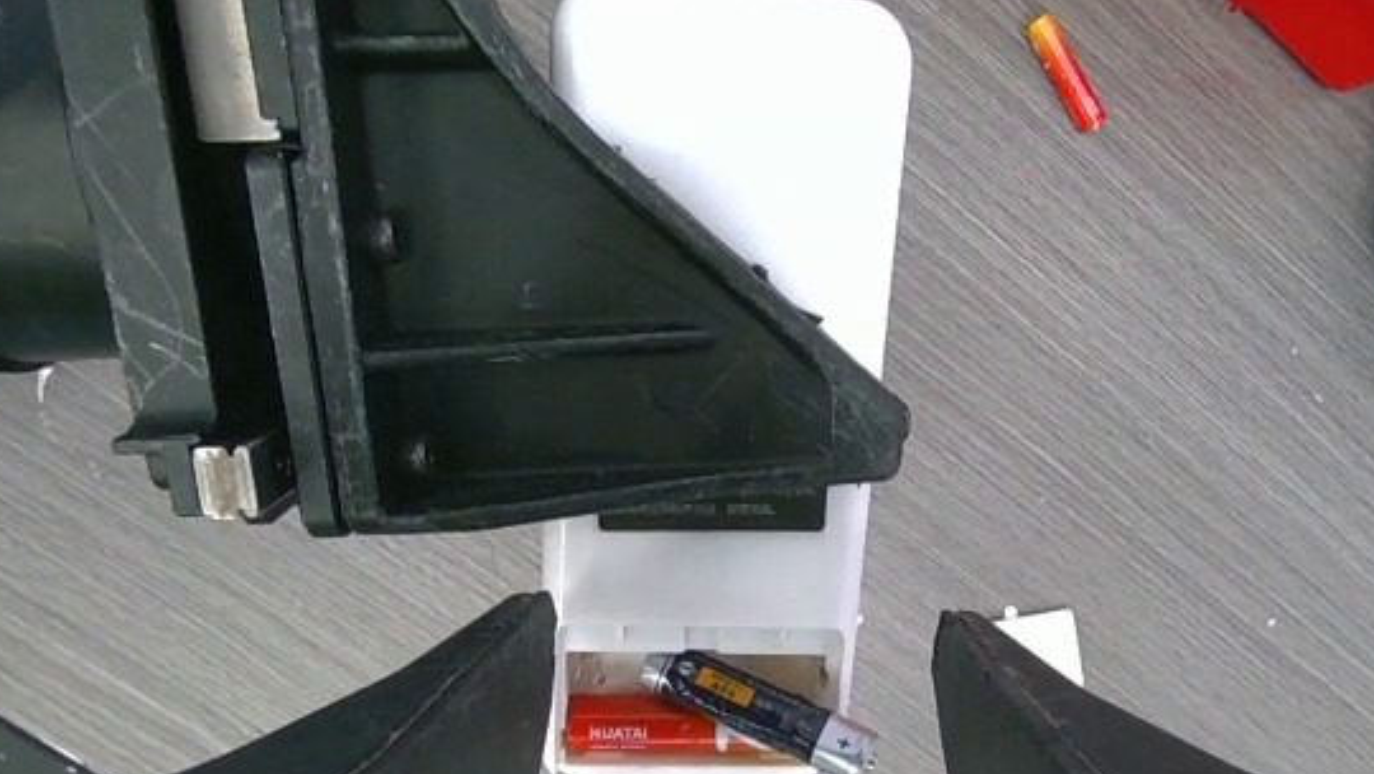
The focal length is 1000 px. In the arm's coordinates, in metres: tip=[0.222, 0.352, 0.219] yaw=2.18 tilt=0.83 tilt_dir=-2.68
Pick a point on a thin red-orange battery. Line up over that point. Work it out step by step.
Thin red-orange battery: at (1047, 39)
Going straight down, the gripper lands at: (724, 604)
Error right in the picture ≈ 0.134 m
Error up in the picture ≈ 0.170 m
Picture right, in the arm's axes = (cos(yaw), sin(yaw)) = (cos(2.18), sin(2.18)) = (-0.572, 0.820)
Picture up, in the arm's axes = (-sin(yaw), cos(yaw)) = (-0.820, -0.572)
Move = error right * picture right + error up * picture up = 0.134 * (-0.572, 0.820) + 0.170 * (-0.820, -0.572) = (-0.216, 0.013) m
Goal = tip + move = (0.222, 0.352) + (-0.216, 0.013) = (0.006, 0.365) m
Distance to move = sqrt((-0.216)^2 + 0.013^2) = 0.216 m
Lined up to begin with (within 0.02 m)? 0.216 >= 0.02, so no
